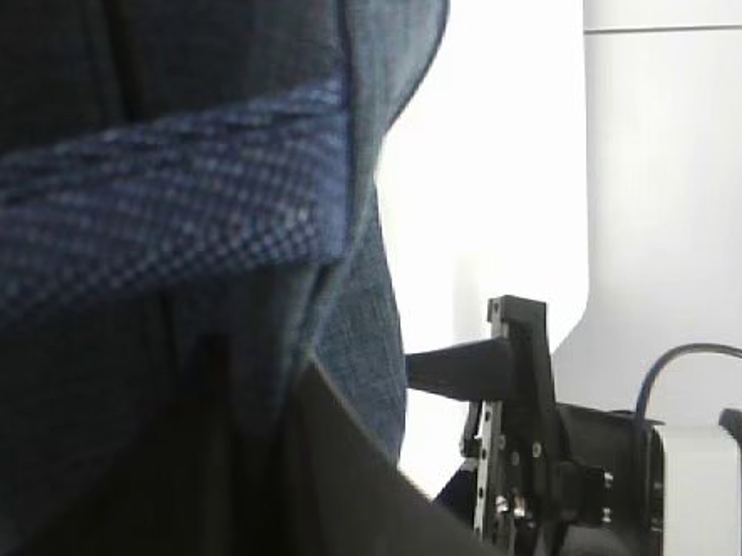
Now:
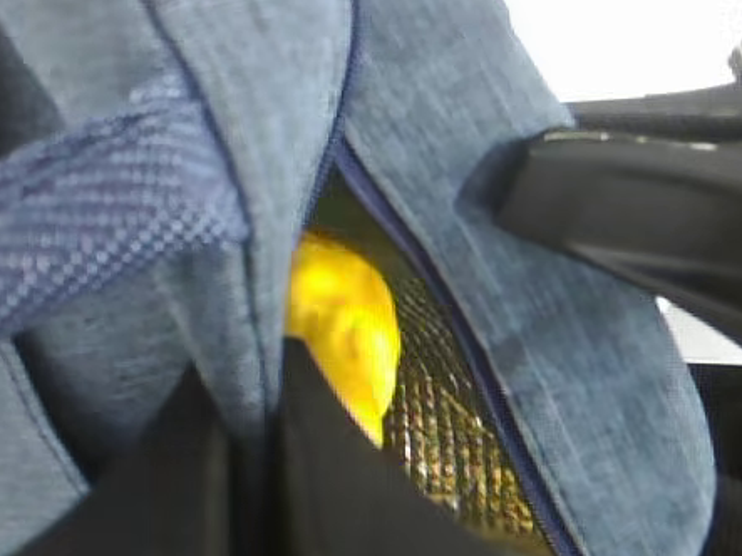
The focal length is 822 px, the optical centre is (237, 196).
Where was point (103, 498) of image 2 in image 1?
on the gripper
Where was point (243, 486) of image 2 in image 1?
on the gripper
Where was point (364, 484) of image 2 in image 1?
on the gripper
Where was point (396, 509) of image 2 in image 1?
on the gripper
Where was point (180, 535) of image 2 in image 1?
on the gripper
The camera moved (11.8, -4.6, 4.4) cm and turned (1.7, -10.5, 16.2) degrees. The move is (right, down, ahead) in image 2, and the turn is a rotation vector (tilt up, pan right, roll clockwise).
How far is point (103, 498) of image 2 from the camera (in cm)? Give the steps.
Same point in image 1: it moves with the camera, so can't triangulate
Estimated depth ≈ 7.6 cm
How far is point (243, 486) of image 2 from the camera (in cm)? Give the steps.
Same point in image 1: it moves with the camera, so can't triangulate
Estimated depth ≈ 9.2 cm
